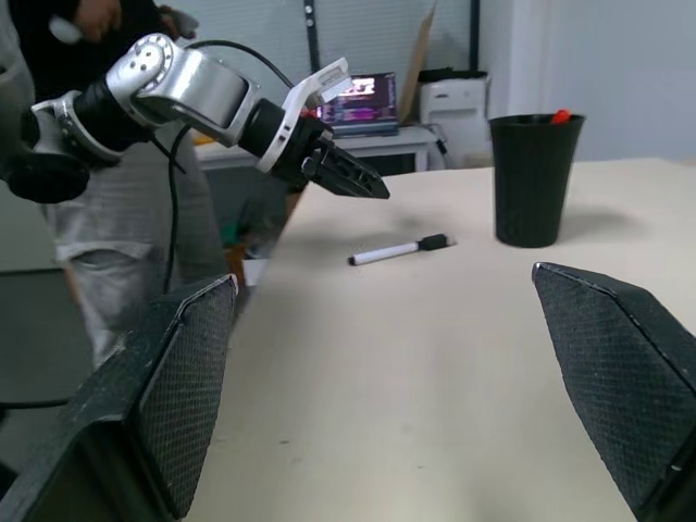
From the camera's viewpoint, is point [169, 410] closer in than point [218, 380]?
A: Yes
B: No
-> A
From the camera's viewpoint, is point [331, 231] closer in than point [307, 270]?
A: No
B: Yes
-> A
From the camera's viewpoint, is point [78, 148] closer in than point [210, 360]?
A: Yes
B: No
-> B
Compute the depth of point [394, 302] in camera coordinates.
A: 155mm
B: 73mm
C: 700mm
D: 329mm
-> D
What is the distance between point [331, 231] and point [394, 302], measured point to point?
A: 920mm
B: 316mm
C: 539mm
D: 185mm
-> D
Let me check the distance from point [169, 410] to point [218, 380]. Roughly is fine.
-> 21mm.
